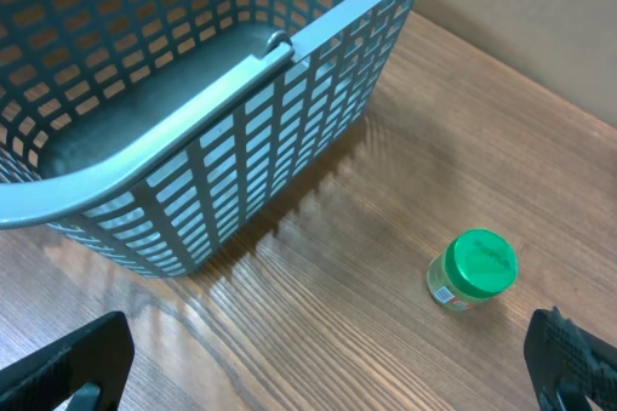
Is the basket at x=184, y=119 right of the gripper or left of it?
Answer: left
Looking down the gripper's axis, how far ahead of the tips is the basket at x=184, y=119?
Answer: 11.2 cm
